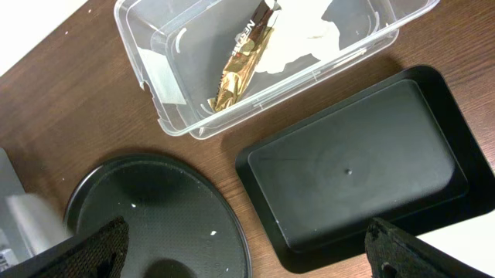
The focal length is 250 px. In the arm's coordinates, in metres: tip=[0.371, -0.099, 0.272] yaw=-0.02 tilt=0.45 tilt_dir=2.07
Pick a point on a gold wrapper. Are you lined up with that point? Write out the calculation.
Gold wrapper: pixel (253, 38)
Going straight down, the gripper lands at: (291, 155)
Offset right in the image ≈ -0.043 m
Offset up in the image ≈ 0.146 m
Image right, in the arm's axes = (cos(yaw), sin(yaw)) = (cos(-0.02), sin(-0.02)) = (1.000, -0.020)
Image up, in the arm's axes = (-sin(yaw), cos(yaw)) = (0.020, 1.000)
Move = offset right × image right + offset up × image up = -0.043 × (1.000, -0.020) + 0.146 × (0.020, 1.000) = (-0.040, 0.147) m
Goal = tip + move = (0.371, -0.099) + (-0.040, 0.147) = (0.331, 0.048) m
Distance to move = √((-0.040)² + 0.147²) = 0.152 m
Lined up (within 0.02 m)? 0.152 ≥ 0.02, so no
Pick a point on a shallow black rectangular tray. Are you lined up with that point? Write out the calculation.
Shallow black rectangular tray: pixel (380, 158)
Going straight down, the gripper lands at: (291, 155)
Offset right in the image ≈ 0.118 m
Offset up in the image ≈ -0.001 m
Image right, in the arm's axes = (cos(yaw), sin(yaw)) = (cos(-0.02), sin(-0.02)) = (1.000, -0.020)
Image up, in the arm's axes = (-sin(yaw), cos(yaw)) = (0.020, 1.000)
Move = offset right × image right + offset up × image up = 0.118 × (1.000, -0.020) + (-0.001) × (0.020, 1.000) = (0.118, -0.003) m
Goal = tip + move = (0.371, -0.099) + (0.118, -0.003) = (0.489, -0.102) m
Distance to move = √(0.118² + (-0.003)²) = 0.118 m
Lined up (within 0.02 m)? 0.118 ≥ 0.02, so no
